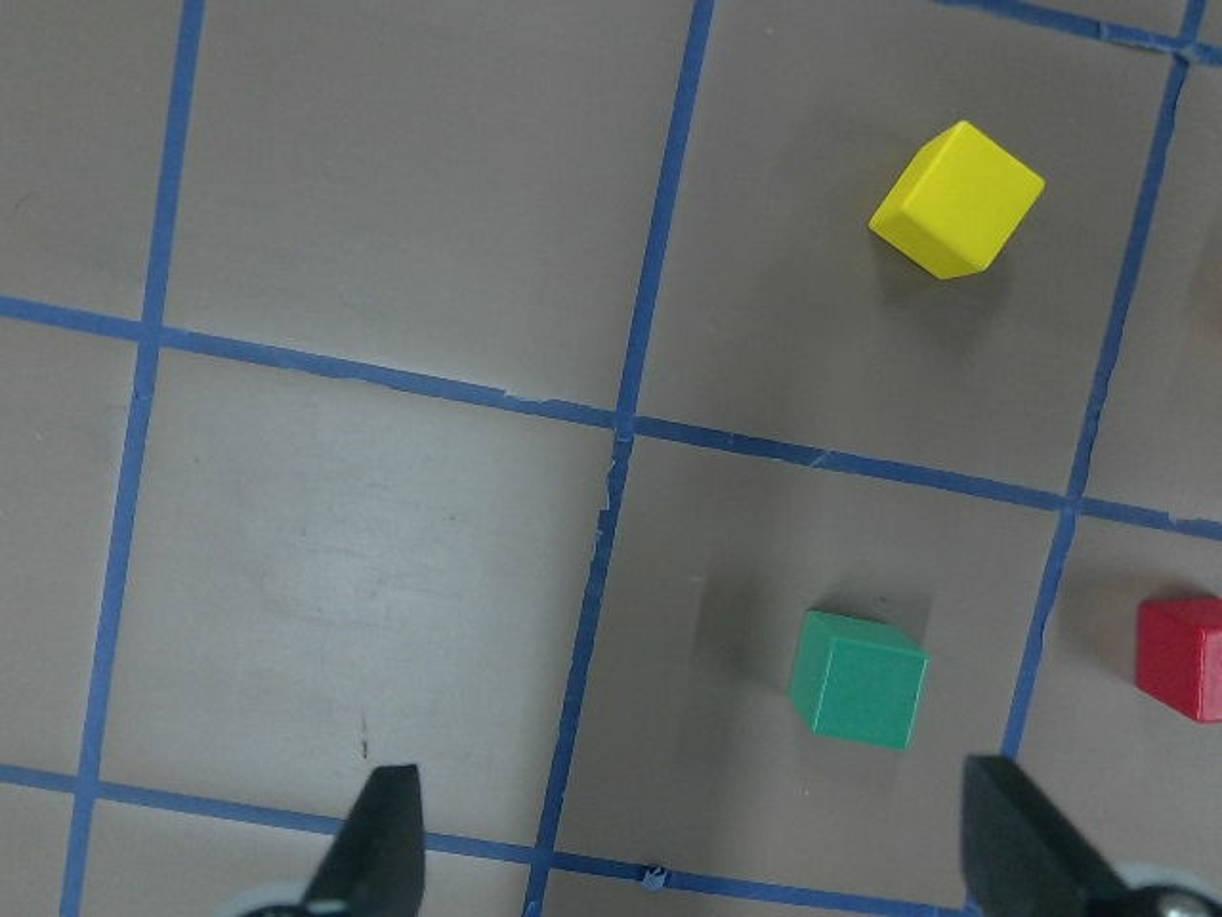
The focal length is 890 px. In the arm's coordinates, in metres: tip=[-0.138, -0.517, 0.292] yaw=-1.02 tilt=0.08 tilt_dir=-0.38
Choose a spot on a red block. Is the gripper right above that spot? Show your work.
Red block: pixel (1180, 629)
Spot straight below the gripper: (609, 532)
Offset right in the picture ≈ 0.289 m
Offset up in the picture ≈ -0.054 m
Picture right, in the arm's axes = (cos(yaw), sin(yaw)) = (cos(-1.02), sin(-1.02)) = (0.523, -0.852)
Picture up, in the arm's axes = (-sin(yaw), cos(yaw)) = (0.852, 0.523)
Move = offset right * picture right + offset up * picture up = 0.289 * (0.523, -0.852) + (-0.054) * (0.852, 0.523) = (0.105, -0.274) m
Target = tip + move = (-0.138, -0.517) + (0.105, -0.274) = (-0.033, -0.791) m
Distance to move = sqrt(0.105^2 + (-0.274)^2) = 0.293 m
Lined up (within 0.02 m)? 0.293 >= 0.02, so no
